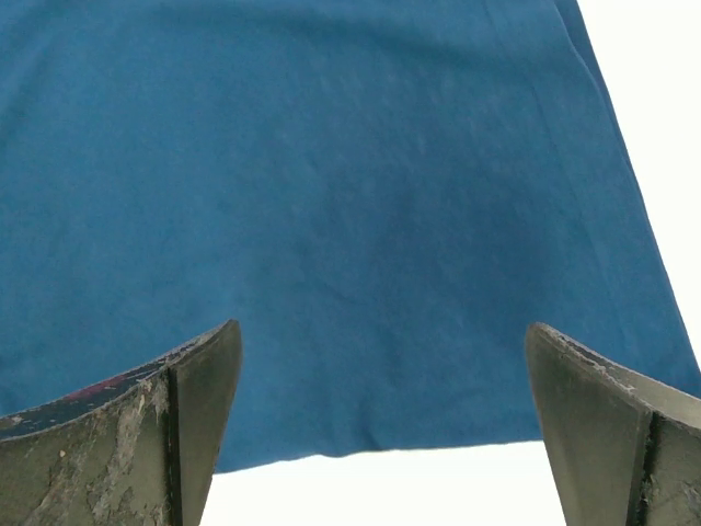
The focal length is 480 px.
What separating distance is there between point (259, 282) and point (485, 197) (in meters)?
0.131

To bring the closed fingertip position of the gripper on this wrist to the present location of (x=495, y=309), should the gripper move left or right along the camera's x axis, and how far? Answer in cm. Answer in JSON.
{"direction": "right", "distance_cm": 6.0}

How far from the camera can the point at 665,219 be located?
19.4 cm

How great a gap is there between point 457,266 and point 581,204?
0.064m

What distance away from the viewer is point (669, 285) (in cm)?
19.5

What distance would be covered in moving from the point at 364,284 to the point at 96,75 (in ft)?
0.681

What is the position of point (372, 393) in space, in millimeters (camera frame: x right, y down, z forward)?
(12, 69, 250)

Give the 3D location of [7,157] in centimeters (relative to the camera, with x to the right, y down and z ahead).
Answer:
(-22.4, -6.9, 33.0)

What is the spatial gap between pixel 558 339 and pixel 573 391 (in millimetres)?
17

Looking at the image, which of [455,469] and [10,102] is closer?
[455,469]

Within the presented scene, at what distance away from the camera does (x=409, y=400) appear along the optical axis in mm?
243

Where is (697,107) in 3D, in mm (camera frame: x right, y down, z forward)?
(147, -66, 187)

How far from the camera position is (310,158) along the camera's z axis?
25.2cm

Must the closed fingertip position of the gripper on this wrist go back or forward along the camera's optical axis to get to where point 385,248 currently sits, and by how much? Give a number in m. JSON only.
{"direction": "forward", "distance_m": 0.092}

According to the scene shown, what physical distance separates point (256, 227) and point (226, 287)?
40mm

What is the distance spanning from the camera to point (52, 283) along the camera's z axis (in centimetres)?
32.5

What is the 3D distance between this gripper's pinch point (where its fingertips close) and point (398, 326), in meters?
0.095

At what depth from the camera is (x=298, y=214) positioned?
257 millimetres

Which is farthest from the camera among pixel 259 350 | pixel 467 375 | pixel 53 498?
pixel 259 350

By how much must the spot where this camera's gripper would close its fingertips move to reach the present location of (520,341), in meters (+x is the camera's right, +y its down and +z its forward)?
(0.072, 0.016, 0.072)

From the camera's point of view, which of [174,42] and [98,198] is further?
[98,198]

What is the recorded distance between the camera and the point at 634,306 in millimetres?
201

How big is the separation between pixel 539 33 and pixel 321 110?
0.363 ft

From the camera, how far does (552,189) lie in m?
0.210

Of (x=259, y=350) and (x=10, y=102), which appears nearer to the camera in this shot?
(x=259, y=350)

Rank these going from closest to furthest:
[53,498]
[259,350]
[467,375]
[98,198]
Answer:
[53,498] < [467,375] < [259,350] < [98,198]

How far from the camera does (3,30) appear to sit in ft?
1.051
